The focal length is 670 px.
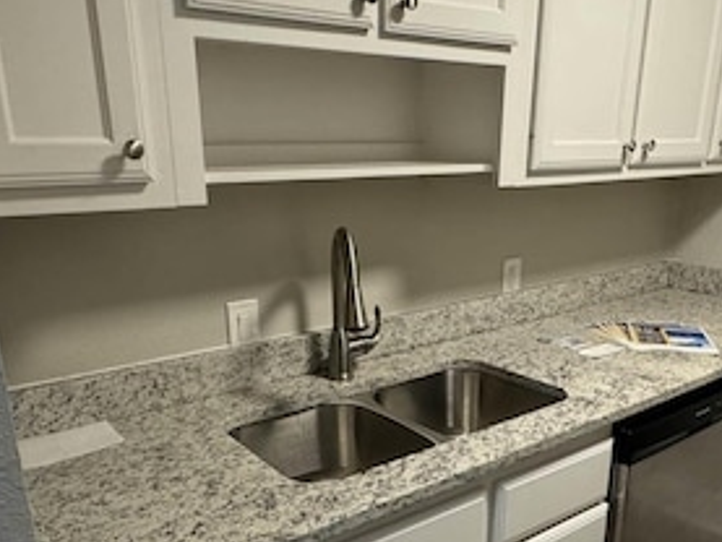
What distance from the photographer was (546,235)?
7.07ft

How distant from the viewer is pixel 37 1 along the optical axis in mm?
996

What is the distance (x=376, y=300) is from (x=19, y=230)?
0.86 metres

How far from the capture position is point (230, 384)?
5.04 feet

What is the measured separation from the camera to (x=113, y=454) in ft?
3.98

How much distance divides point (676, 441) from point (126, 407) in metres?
1.26

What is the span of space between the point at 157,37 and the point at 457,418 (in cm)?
111

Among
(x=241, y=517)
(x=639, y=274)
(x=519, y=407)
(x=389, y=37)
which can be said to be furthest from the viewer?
(x=639, y=274)

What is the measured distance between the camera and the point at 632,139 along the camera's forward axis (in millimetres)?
1817

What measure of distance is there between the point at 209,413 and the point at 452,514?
569mm

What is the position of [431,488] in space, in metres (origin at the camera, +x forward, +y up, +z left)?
(1.07, -0.37, -0.12)

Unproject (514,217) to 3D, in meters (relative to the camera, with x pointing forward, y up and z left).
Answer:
(2.06, 0.14, -0.46)

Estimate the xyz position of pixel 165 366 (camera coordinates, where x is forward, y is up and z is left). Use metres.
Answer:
(1.45, -0.22, 0.42)

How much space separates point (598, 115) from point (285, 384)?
3.31ft

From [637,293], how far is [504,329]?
751 millimetres

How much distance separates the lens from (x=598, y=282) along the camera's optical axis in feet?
7.60

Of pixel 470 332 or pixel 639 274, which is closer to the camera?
pixel 470 332

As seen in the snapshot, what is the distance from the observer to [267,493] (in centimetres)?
105

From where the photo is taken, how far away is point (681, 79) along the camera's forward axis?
1.90 metres

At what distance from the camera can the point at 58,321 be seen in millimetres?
1338

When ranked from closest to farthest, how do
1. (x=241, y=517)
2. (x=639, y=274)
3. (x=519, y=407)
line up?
(x=241, y=517) < (x=519, y=407) < (x=639, y=274)

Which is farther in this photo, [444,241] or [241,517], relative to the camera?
[444,241]

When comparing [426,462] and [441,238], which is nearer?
[426,462]
